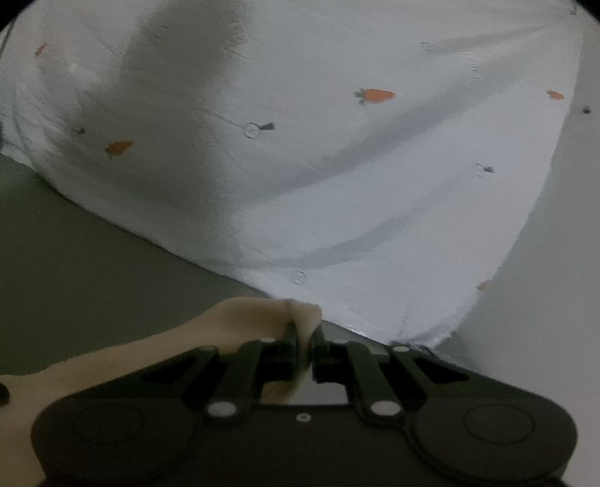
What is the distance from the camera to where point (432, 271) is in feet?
1.820

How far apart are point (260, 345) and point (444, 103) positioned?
54.9 centimetres

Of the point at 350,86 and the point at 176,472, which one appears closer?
the point at 176,472

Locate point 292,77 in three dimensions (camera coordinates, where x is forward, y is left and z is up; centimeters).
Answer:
(39.2, 2.2, 30.4)

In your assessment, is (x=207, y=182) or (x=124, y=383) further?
(x=207, y=182)

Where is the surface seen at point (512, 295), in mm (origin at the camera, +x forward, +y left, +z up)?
(563, -525, -88)

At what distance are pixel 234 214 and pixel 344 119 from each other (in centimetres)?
25.1

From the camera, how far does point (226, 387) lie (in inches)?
2.52

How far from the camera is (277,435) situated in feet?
0.156

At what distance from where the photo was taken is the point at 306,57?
1.252 feet

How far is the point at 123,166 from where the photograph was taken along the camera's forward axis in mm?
412

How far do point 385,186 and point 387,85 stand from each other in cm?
19.0

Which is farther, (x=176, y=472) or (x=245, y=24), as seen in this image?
(x=245, y=24)

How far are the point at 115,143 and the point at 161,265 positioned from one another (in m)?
0.252

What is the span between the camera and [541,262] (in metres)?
0.509

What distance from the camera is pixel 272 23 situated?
1.159 ft

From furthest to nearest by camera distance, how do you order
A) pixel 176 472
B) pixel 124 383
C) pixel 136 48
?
pixel 136 48 → pixel 124 383 → pixel 176 472

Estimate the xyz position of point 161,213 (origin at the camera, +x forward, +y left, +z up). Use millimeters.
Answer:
(463, 267, 86)

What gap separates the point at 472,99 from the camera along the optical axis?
0.427 meters

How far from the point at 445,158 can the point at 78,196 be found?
2.437ft

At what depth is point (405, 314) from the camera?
590 millimetres

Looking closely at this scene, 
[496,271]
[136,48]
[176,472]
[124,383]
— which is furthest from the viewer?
[496,271]

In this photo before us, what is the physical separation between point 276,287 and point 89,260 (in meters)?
0.362
